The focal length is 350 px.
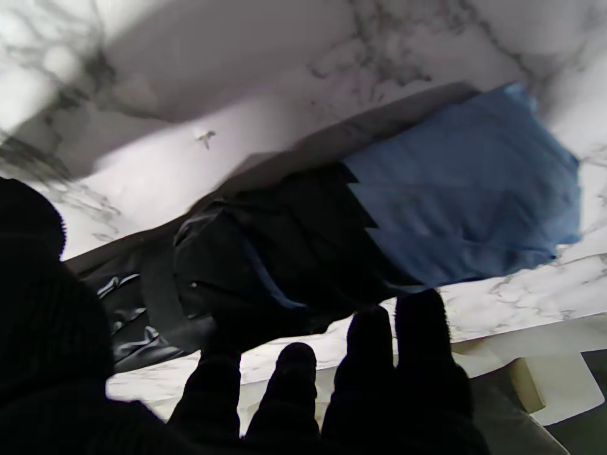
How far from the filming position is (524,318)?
0.381m

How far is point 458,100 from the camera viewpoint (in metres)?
0.102

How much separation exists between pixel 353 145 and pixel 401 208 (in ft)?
0.096

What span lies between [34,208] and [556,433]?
0.813 meters

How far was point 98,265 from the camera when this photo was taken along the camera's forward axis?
128mm

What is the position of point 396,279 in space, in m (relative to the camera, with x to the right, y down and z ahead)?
(0.025, 0.014, 0.096)

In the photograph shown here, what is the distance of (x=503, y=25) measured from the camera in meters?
0.086

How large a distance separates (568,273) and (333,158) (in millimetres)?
243

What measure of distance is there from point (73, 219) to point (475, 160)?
0.124 metres

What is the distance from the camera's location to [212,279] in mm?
104

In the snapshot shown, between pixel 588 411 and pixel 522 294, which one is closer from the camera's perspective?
pixel 522 294

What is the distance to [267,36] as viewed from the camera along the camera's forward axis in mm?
76

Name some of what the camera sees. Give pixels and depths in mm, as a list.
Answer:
- umbrella [281,253]: 98 mm

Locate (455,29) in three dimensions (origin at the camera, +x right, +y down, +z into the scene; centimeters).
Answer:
(3.5, -4.5, 8.4)

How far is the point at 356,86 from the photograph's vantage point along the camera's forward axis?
92 mm

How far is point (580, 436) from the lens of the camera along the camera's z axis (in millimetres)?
606

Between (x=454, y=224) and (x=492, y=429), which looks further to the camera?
(x=492, y=429)

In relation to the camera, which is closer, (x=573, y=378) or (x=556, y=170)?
(x=556, y=170)
